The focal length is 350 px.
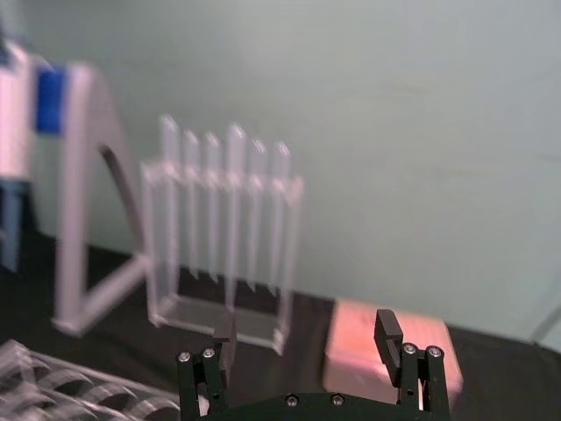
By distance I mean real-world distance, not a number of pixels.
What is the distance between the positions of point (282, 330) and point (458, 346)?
0.21m

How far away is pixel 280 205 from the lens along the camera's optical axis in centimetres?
34.7

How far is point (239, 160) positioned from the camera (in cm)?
33.8

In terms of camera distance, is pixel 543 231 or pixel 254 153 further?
pixel 543 231

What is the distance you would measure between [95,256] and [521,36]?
0.79 metres

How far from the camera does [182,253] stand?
0.92 m

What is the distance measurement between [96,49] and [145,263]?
55.8 cm

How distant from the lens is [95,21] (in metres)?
0.75

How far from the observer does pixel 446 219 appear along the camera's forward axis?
0.72 metres

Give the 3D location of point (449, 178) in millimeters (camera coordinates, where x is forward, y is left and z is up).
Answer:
(688, -340, 65)

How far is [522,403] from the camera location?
0.34 metres

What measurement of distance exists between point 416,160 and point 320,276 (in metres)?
0.35

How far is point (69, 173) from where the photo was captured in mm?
347

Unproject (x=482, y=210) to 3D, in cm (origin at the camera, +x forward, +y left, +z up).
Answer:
(69.3, -41.0, 0.2)

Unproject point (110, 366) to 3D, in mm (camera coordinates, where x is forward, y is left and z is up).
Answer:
(350, 173, -159)

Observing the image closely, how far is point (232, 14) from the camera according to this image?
678mm

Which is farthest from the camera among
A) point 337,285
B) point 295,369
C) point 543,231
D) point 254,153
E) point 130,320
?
point 337,285

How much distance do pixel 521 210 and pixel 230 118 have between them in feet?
2.04

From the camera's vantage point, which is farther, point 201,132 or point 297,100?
point 201,132

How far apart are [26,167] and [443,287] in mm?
791

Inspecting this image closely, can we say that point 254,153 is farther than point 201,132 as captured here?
No

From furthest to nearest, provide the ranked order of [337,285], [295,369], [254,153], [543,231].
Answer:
[337,285] > [543,231] > [295,369] > [254,153]

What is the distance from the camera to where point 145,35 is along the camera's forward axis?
73.3 cm
